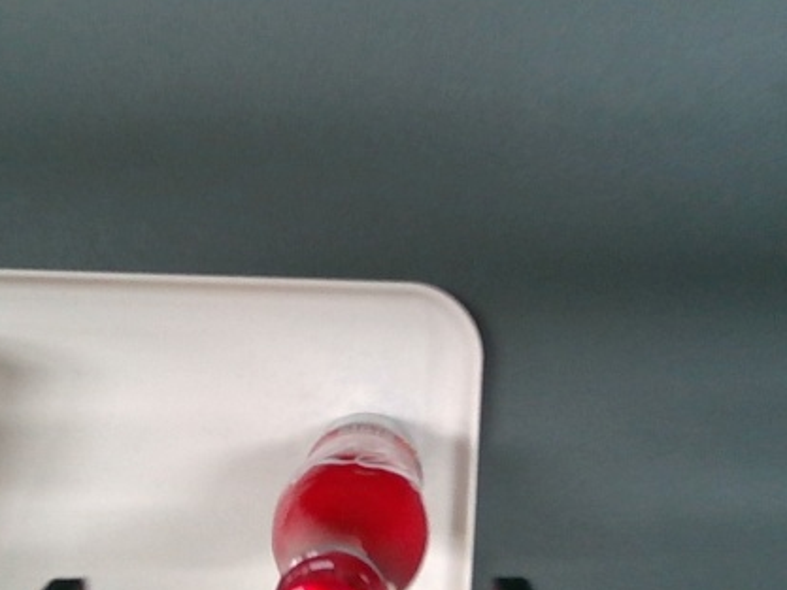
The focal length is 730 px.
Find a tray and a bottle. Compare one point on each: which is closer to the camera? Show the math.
Tray: pixel (123, 425), depth ≈ 35.5 cm
Bottle: pixel (350, 523), depth ≈ 21.3 cm
Depths: 21.3 < 35.5
Closer to the camera: bottle
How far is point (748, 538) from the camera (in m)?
0.334
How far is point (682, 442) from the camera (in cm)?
33.6
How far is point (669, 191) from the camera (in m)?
0.335
